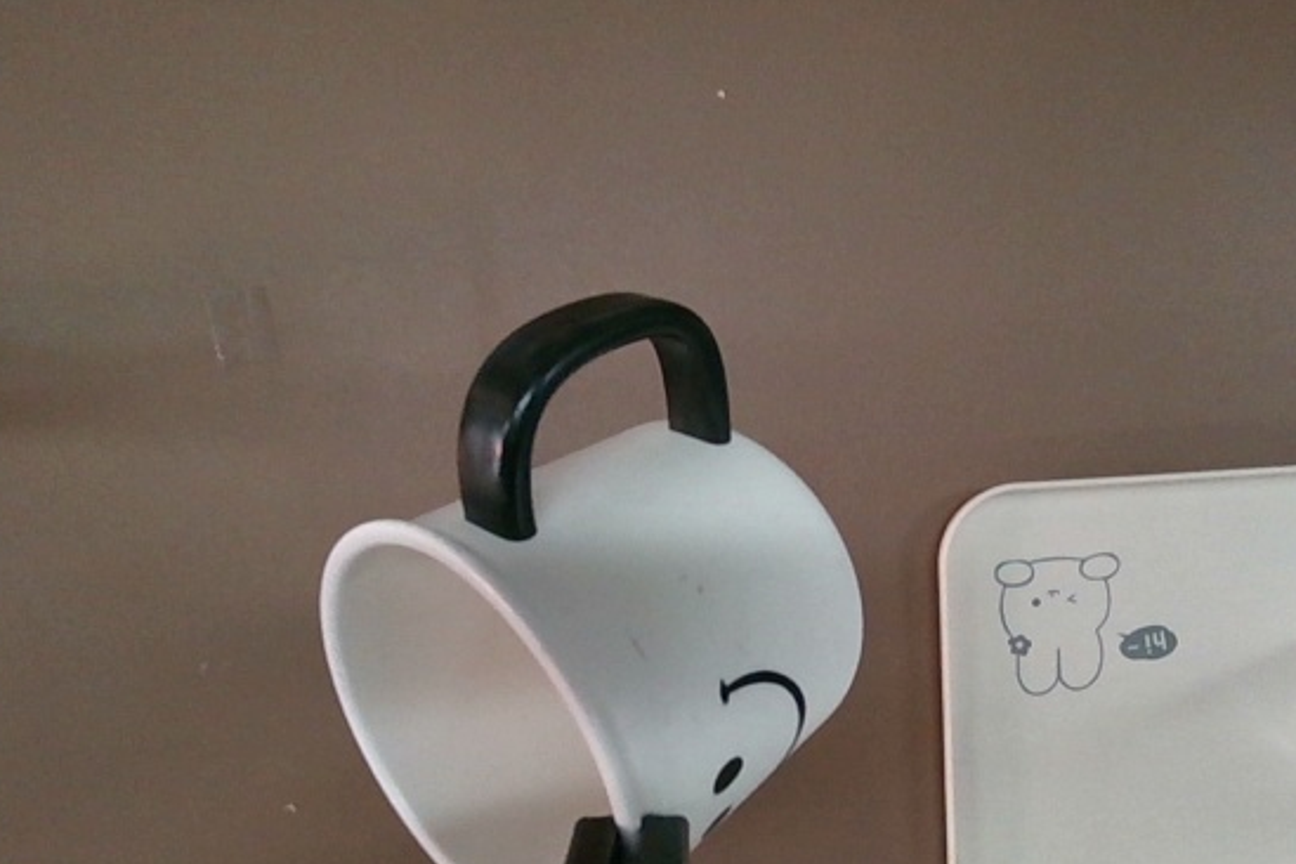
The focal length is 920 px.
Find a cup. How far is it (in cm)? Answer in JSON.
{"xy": [626, 657], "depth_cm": 14.4}
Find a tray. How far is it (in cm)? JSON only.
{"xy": [1146, 792], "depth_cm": 42.3}
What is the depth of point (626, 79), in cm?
37.1
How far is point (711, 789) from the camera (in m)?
0.157
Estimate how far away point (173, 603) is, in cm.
36.8
